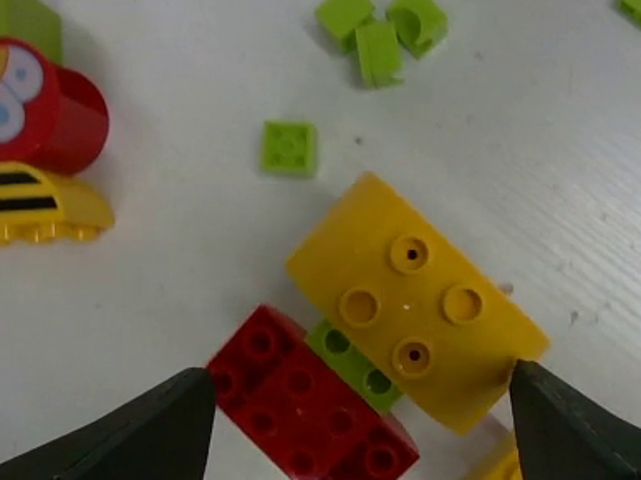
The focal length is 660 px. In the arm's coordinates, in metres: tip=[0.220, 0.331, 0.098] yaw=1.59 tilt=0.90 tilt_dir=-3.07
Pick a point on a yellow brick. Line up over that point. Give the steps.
Yellow brick: pixel (383, 273)
Going straight down, the gripper lands at: (374, 365)
Offset right in the picture ≈ 0.005 m
Offset up in the picture ≈ 0.023 m
Picture right, in the arm's axes = (cos(yaw), sin(yaw)) = (cos(1.59), sin(1.59)) = (-0.019, 1.000)
Picture up, in the arm's axes = (-sin(yaw), cos(yaw)) = (-1.000, -0.019)
Move = offset right × picture right + offset up × picture up = 0.005 × (-0.019, 1.000) + 0.023 × (-1.000, -0.019) = (-0.023, 0.005) m
Goal = tip + move = (0.220, 0.331) + (-0.023, 0.005) = (0.197, 0.336) m
Length of the move = √((-0.023)² + 0.005²) = 0.024 m
Lined up before the move (within 0.02 m)? 0.024 ≥ 0.02, so no
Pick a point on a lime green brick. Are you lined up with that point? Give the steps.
Lime green brick: pixel (419, 20)
Going straight down, the gripper lands at: (374, 365)
Offset right in the picture ≈ 0.014 m
Offset up in the picture ≈ 0.106 m
Picture right, in the arm's axes = (cos(yaw), sin(yaw)) = (cos(1.59), sin(1.59)) = (-0.019, 1.000)
Picture up, in the arm's axes = (-sin(yaw), cos(yaw)) = (-1.000, -0.019)
Move = offset right × picture right + offset up × picture up = 0.014 × (-0.019, 1.000) + 0.106 × (-1.000, -0.019) = (-0.106, 0.012) m
Goal = tip + move = (0.220, 0.331) + (-0.106, 0.012) = (0.114, 0.343) m
Length of the move = √((-0.106)² + 0.012²) = 0.107 m
Lined up (within 0.02 m)? 0.107 ≥ 0.02, so no
